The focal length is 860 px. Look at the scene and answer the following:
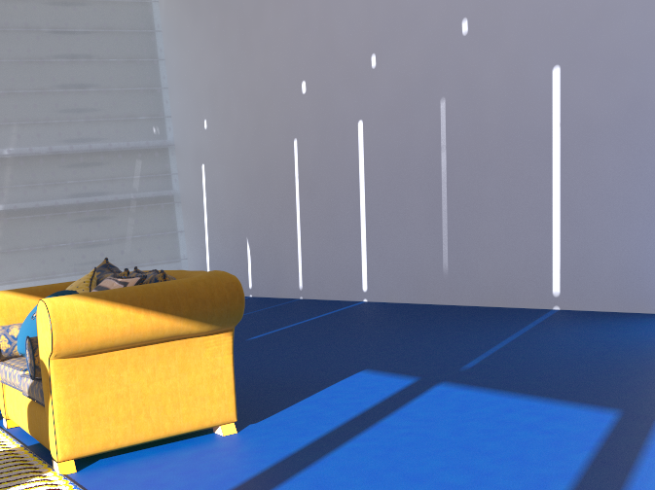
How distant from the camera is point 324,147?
10.8 metres

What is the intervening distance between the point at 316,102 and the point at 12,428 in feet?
21.8

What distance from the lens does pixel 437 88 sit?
893 cm

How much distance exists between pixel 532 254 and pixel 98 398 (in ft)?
16.5

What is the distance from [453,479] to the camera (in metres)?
3.39

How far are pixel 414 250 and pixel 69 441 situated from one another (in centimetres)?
601

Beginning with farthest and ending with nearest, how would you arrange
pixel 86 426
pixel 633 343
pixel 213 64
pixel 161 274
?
pixel 213 64 > pixel 633 343 > pixel 161 274 > pixel 86 426

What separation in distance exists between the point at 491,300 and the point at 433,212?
3.86 feet

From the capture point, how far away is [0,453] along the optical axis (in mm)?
4531

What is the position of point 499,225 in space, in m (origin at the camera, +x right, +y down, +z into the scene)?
(1.65, -0.19, 8.41)

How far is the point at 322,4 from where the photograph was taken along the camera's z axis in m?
10.5

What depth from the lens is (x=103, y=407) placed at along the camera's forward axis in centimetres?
410

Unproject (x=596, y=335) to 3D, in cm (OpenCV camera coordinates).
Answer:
(191, 65, 631)

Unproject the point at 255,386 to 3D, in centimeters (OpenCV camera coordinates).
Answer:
(-48, 94, 573)

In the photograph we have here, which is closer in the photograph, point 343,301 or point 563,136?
point 563,136

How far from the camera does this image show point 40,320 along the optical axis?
3.94 m

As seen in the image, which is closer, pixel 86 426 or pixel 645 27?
pixel 86 426

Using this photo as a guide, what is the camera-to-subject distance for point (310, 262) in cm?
1144

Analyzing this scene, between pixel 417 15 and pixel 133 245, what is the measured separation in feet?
23.7

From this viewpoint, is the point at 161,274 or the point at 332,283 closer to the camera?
the point at 161,274

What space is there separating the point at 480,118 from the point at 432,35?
1.10 metres

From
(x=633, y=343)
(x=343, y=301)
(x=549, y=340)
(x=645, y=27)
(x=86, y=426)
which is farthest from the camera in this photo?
(x=343, y=301)

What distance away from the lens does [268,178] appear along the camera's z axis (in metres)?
12.2
